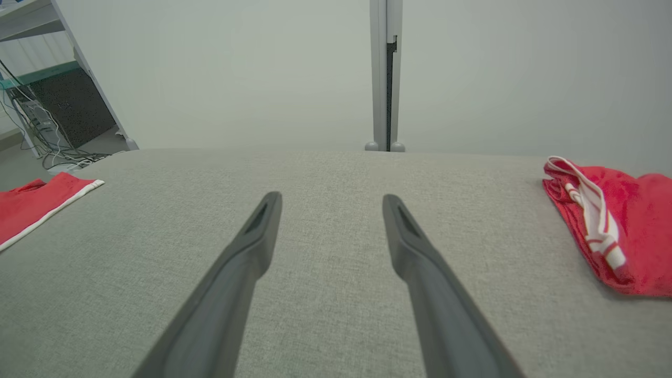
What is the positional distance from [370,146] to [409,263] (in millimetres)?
650

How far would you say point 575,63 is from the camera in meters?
0.489

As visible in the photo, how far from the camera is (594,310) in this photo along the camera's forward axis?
17.5cm

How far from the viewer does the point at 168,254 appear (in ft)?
0.869

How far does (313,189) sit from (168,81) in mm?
746

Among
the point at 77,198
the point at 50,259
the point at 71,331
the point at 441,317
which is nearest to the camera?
the point at 441,317

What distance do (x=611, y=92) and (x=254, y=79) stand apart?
82.7 centimetres

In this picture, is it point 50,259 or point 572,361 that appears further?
point 50,259

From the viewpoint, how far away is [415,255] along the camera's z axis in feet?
0.254

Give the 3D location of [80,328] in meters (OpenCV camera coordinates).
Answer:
(-0.222, 0.125, 0.210)

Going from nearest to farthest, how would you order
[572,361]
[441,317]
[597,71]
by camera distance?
[441,317] → [572,361] → [597,71]

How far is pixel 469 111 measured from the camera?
1.960 feet

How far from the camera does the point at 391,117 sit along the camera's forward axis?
2.163 ft

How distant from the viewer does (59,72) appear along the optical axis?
157.7 cm

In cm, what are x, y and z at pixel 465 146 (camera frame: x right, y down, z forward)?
(33.4, -10.0, 64.6)

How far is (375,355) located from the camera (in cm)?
17.0

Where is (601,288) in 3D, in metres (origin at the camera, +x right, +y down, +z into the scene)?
(0.209, 0.080, 0.188)

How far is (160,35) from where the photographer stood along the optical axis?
0.704 metres

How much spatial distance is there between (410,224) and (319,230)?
186 millimetres

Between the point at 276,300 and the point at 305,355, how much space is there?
0.050 metres

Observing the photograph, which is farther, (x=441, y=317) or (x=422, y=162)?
(x=422, y=162)

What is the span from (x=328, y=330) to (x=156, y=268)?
188mm

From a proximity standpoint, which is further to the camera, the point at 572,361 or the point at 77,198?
the point at 77,198
